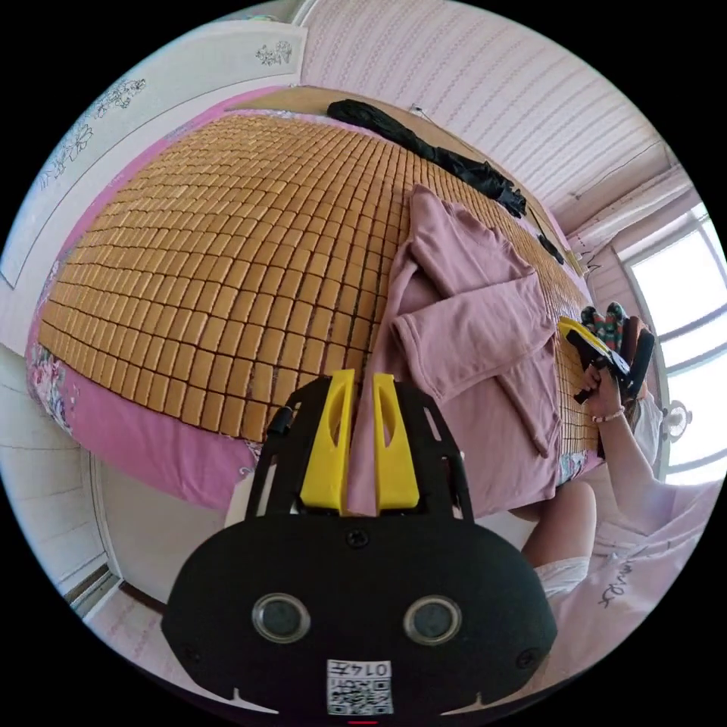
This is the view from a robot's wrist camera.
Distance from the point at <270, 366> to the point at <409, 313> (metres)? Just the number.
0.191
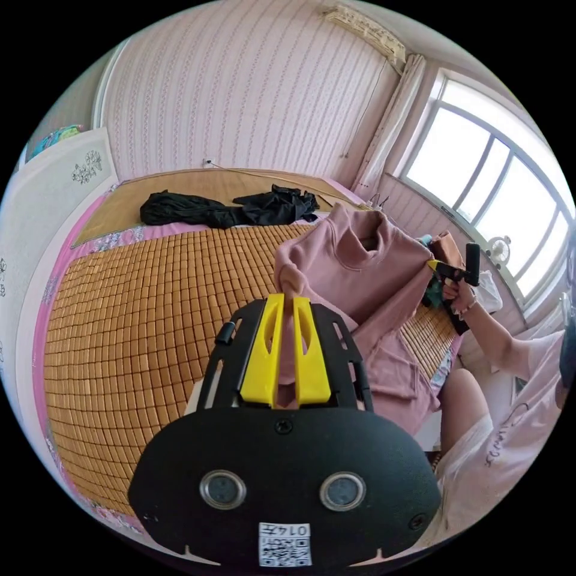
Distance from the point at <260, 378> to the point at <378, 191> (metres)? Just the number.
2.542
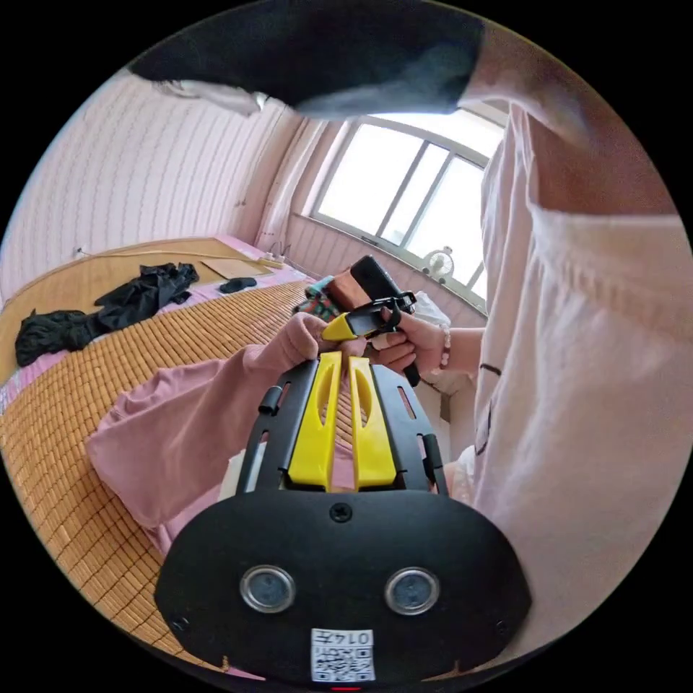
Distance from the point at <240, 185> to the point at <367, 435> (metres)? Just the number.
2.282
